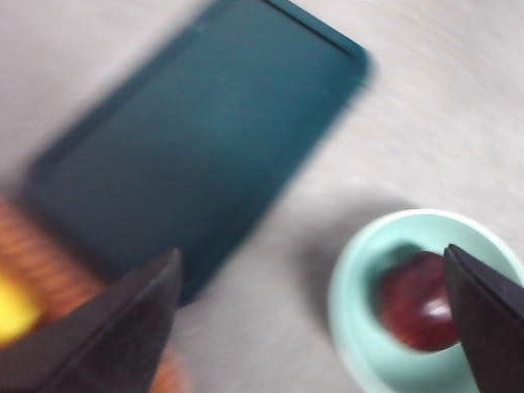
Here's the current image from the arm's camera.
Cam view up-or-down from the gripper axis for the bowl near (384,366): down
the bowl near (384,366) distance to camera (centimeters): 31
the bowl near (384,366) lateral position vs fingertips (centimeters; use signs: + is right): 5
